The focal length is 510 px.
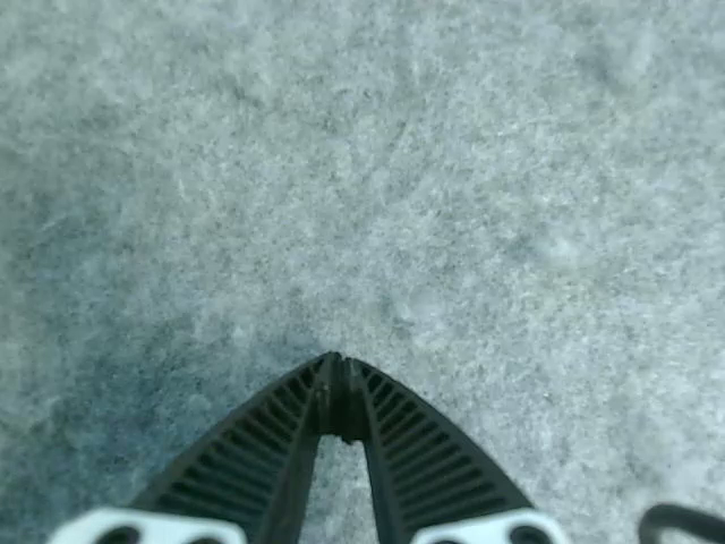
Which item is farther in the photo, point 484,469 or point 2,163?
point 2,163

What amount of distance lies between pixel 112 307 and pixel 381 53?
105mm

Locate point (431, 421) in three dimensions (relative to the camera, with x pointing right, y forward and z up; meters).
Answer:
(0.011, 0.100, -0.029)

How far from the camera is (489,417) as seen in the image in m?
0.133

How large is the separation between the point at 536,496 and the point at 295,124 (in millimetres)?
119

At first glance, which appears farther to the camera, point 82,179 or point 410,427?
point 82,179

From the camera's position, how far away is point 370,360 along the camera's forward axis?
5.37 inches

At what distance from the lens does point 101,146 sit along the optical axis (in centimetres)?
14.9

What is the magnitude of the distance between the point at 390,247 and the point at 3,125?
0.394ft

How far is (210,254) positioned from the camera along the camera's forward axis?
0.468 feet

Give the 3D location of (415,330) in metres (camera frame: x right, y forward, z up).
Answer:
(0.011, 0.137, -0.016)

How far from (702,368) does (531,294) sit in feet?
0.154

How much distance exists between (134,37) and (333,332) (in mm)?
107

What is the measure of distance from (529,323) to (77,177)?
0.438 feet

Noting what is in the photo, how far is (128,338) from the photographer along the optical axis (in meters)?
0.140

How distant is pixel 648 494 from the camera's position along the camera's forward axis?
128 millimetres

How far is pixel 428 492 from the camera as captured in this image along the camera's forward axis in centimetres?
8.4

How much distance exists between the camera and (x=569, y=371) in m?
0.134

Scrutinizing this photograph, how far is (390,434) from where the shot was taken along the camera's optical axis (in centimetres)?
9.8

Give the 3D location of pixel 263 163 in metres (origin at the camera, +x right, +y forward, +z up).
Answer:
(-0.032, 0.146, 0.031)
